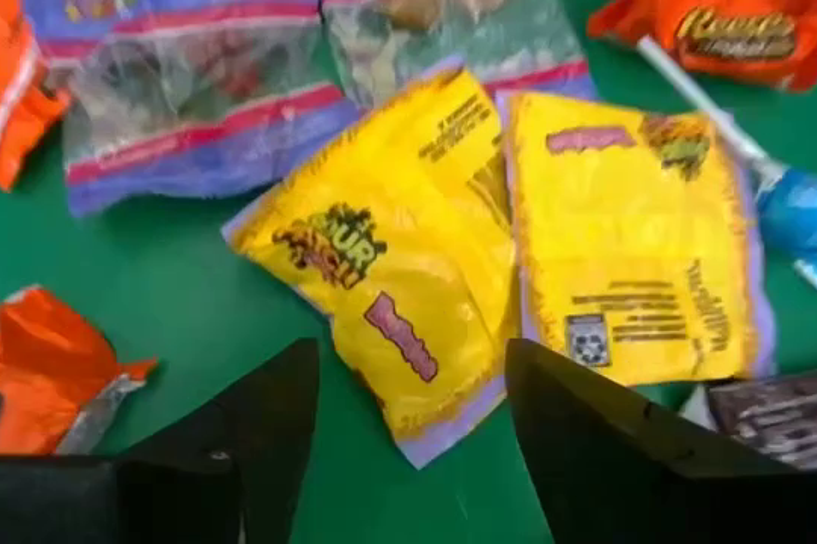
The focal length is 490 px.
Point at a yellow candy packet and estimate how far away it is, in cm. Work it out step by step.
Location: (640, 256)
Edges: (626, 110), (653, 382)
Apparent size = sqrt((653 - 626)**2 + (382 - 110)**2) = 273 px
Real size ~ 7.5 cm
Depth = focal length * real size / apparent size = 490 * 7.5 / 273 = 13.5 cm
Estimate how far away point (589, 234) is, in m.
0.126
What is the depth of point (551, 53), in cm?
14.4
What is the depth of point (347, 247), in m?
0.110
